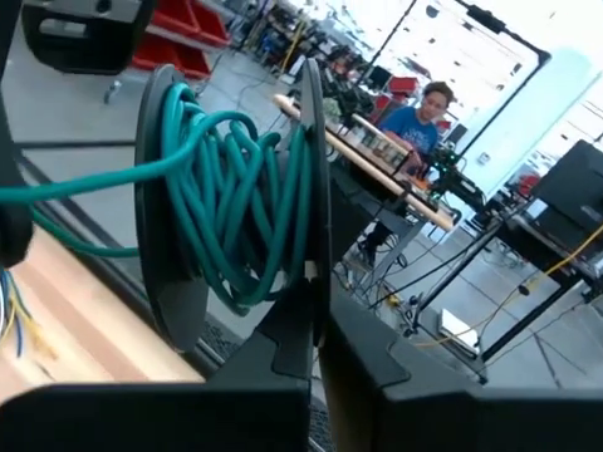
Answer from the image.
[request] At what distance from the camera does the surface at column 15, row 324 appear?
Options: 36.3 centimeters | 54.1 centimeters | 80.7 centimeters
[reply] 36.3 centimeters
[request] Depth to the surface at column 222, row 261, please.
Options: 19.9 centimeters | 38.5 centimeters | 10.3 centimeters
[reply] 10.3 centimeters
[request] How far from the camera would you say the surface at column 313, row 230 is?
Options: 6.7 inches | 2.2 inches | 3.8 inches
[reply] 3.8 inches
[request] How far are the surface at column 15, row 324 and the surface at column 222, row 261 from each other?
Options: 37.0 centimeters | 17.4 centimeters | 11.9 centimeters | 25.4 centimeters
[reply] 37.0 centimeters
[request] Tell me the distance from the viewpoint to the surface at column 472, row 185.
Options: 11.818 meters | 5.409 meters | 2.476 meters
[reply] 2.476 meters
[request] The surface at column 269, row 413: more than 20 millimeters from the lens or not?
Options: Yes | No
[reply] Yes
